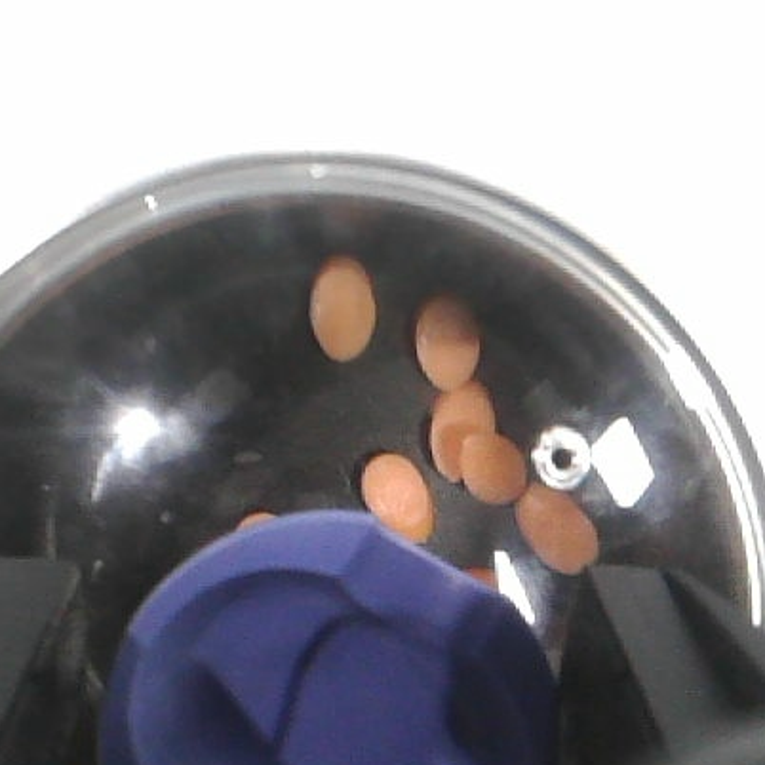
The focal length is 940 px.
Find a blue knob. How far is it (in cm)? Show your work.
Pixel: (330, 714)
Edges: (103, 712), (554, 712)
Size in pixels = 554 - 103 = 451 px
True size ≈ 5.1 cm
Distance from the camera = focal length * true size / size in pixels = 940 * 5.1 / 451 = 10.6 cm
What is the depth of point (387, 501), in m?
0.235
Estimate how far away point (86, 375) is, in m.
0.225
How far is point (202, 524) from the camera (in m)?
0.239
